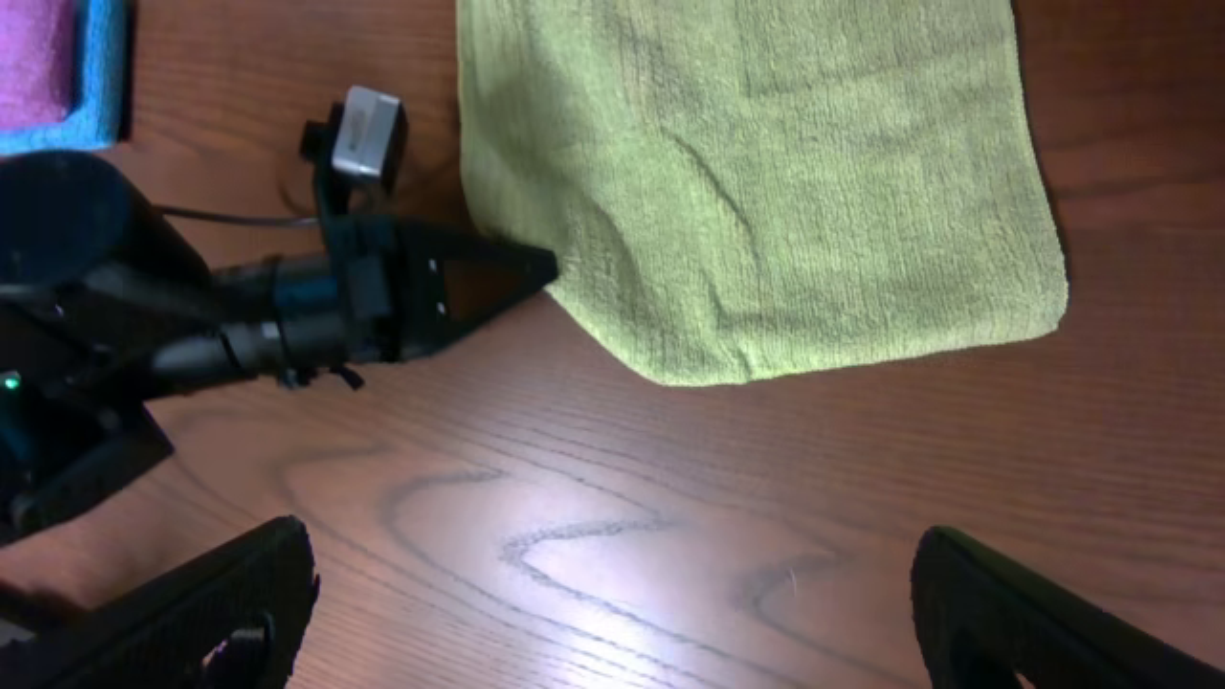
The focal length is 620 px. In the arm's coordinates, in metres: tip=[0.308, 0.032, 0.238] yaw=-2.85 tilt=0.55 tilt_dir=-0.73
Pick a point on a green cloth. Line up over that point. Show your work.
Green cloth: pixel (758, 154)
Where the gripper would land: (752, 422)
Offset right in the image ≈ 0.005 m
Offset up in the image ≈ 0.143 m
Image right, in the arm's axes = (cos(yaw), sin(yaw)) = (cos(-2.85), sin(-2.85)) = (-0.958, -0.287)
Image up, in the arm's axes = (-sin(yaw), cos(yaw)) = (0.287, -0.958)
Move = offset right · image right + offset up · image up = 0.005 · (-0.958, -0.287) + 0.143 · (0.287, -0.958) = (0.036, -0.138) m
New position = tip + move = (0.308, 0.032) + (0.036, -0.138) = (0.344, -0.106) m
Distance to move = √(0.036² + (-0.138)²) = 0.143 m
Lined up already (within 0.02 m)? 0.143 ≥ 0.02, so no
